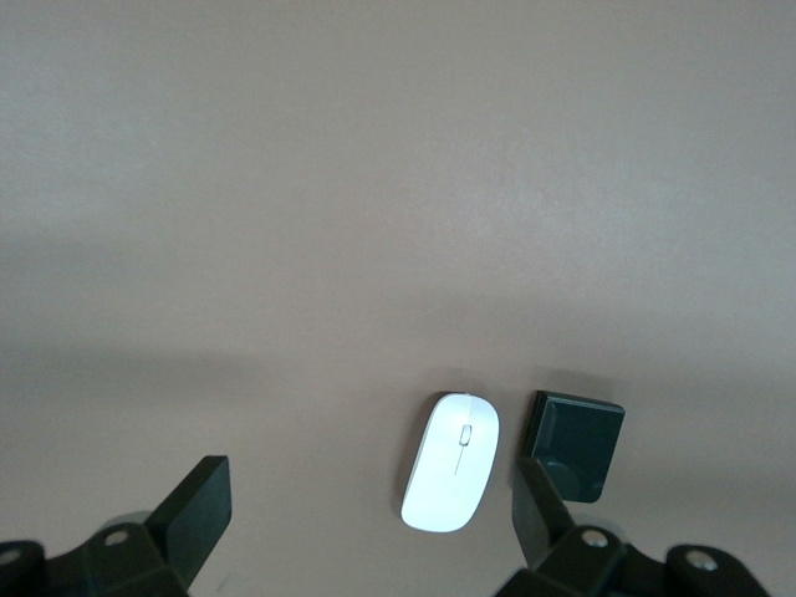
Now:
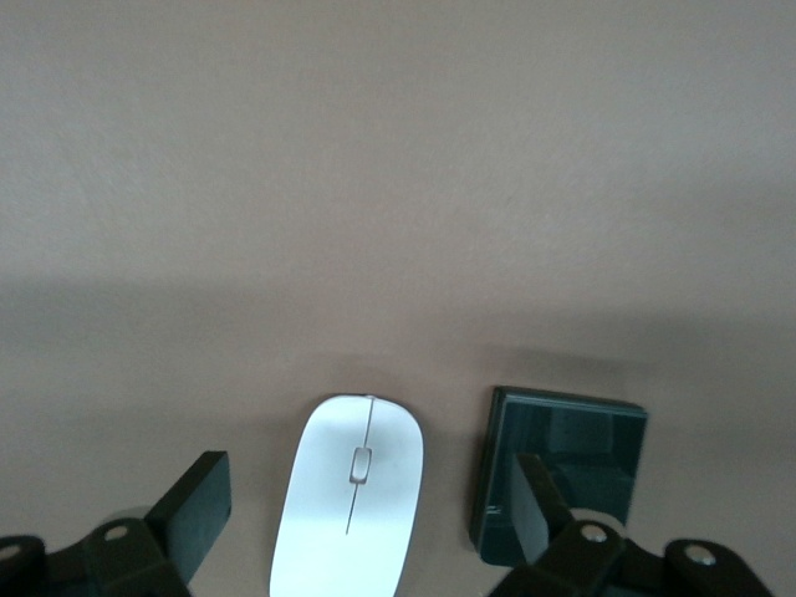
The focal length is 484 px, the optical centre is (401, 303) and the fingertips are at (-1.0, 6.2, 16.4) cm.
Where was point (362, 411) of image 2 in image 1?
[467, 404]
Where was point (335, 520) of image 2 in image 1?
[448, 466]
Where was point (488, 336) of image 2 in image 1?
[537, 359]
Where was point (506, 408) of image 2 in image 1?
[547, 404]
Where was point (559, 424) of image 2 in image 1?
[573, 416]
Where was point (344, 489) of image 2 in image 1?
[455, 449]
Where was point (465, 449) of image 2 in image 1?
[517, 427]
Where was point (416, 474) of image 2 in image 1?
[494, 441]
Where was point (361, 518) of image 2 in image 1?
[463, 465]
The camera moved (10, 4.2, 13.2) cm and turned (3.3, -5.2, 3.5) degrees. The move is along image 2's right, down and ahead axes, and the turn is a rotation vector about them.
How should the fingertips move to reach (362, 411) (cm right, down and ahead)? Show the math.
Same point in image 1: (467, 404)
Lens distortion: small
With the camera's turn undone = (467, 404) rotated by (-3.3, 5.2, -3.5) degrees = (521, 430)
Parallax in x = 521 - 362 = 159 px
Pixels from centre = 521 - 401 = 120 px
Depth = (focal length * move right - pixels from centre * move ahead) / parallax = (484 * 10 - 120 * 13.2) / 159 = (4840 - 1584) / 159 = 3256 / 159 = 20.5 cm
Right of the camera = (x - centre x) * depth / focal length = (362 - 401) * 20.5 / 484 = -1.7 cm
Down from the camera = (y - centre y) * depth / focal length = (411 - 303) * 20.5 / 484 = 4.6 cm
Offset = (right, down, depth) - fingertips = (-1.7, 4.6, 20.5) - (-1.0, 6.2, 16.4) = (-0.7, -1.6, 4.1) cm
Between the fingers? no
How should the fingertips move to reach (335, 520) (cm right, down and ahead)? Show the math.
Same point in image 1: (448, 466)
Lens distortion: small
With the camera's turn undone = (448, 466) rotated by (-3.3, 5.2, -3.5) degrees = (506, 496)
Parallax in x = 506 - 335 = 171 px
Pixels from centre = 506 - 401 = 105 px
Depth = (focal length * move right - pixels from centre * move ahead) / parallax = (484 * 10 - 105 * 13.2) / 171 = (4840 - 1386) / 171 = 3454 / 171 = 20.2 cm
Right of the camera = (x - centre x) * depth / focal length = (335 - 401) * 20.2 / 484 = -2.8 cm
Down from the camera = (y - centre y) * depth / focal length = (520 - 303) * 20.2 / 484 = 9.1 cm
Offset = (right, down, depth) - fingertips = (-2.8, 9.1, 20.2) - (-1.0, 6.2, 16.4) = (-1.8, 2.9, 3.8) cm
Between the fingers? no
